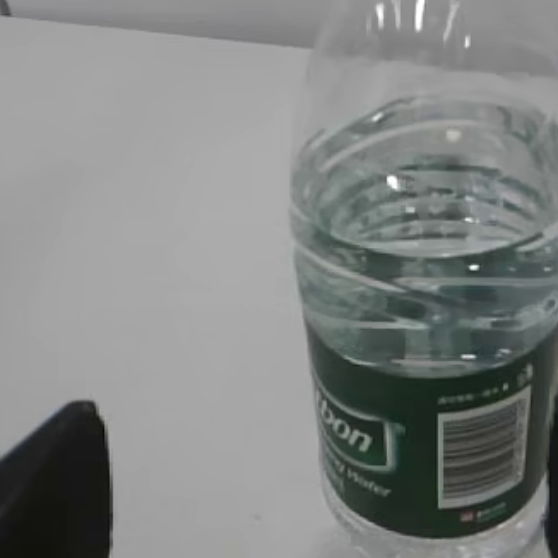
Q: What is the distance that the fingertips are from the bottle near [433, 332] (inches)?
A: 1.7 in
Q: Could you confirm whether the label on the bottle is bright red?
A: No, the label is dark green.
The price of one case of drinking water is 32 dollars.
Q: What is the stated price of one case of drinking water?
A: The stated price of one case is 32 dollars.
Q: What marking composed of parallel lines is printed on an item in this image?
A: A barcode made up of dark lines on a pale background is printed there.
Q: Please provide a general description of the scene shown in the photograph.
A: A transparent plastic bottle, partly filled with clear liquid and wrapped in a label, stands on a pale, plain surface. Dark parts, probably belonging to the gripper, are visible at the lower left and right edges of the image.
